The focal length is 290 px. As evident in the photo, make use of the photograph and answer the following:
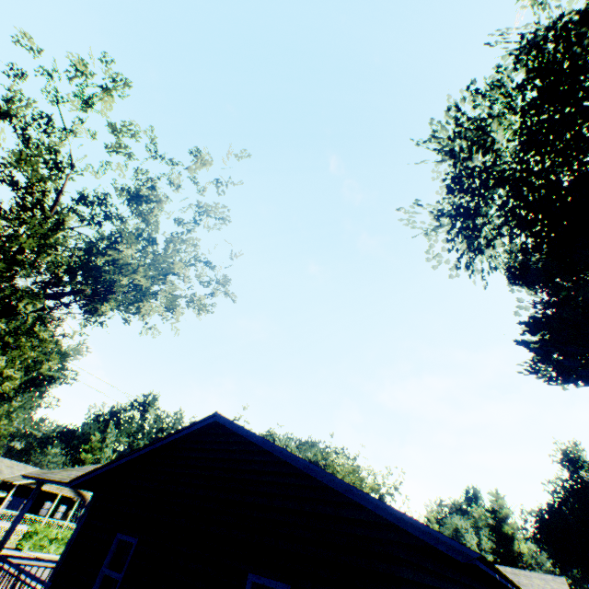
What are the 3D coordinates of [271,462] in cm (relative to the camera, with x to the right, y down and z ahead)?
(-57, 425, 745)

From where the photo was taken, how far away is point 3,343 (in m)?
30.7

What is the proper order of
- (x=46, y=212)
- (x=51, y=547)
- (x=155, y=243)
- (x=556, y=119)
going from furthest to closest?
1. (x=51, y=547)
2. (x=155, y=243)
3. (x=46, y=212)
4. (x=556, y=119)

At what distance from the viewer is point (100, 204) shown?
12500 mm

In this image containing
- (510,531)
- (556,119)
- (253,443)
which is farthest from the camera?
(510,531)

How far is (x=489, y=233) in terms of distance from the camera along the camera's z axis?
545 inches

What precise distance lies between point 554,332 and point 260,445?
9.86 meters

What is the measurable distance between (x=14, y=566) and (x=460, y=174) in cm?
2206

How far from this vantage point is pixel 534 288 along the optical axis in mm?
13516

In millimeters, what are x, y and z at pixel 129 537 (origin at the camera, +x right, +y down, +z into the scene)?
(-4615, 6800, 8227)

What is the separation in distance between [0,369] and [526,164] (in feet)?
144

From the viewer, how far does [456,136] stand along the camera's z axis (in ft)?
52.4

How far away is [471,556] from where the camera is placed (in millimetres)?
4191

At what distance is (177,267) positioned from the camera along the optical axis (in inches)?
530

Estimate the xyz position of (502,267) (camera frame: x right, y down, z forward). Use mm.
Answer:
(9981, -1306, 14164)

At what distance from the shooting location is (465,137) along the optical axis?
1287 centimetres

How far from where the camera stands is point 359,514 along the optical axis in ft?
18.9

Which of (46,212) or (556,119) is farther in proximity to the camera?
(46,212)

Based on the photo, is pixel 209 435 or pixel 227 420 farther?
pixel 209 435

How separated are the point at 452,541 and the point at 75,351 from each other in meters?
82.6

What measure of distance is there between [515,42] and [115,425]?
3617 inches

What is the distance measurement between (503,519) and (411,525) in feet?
295

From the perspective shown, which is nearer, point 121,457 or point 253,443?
point 253,443
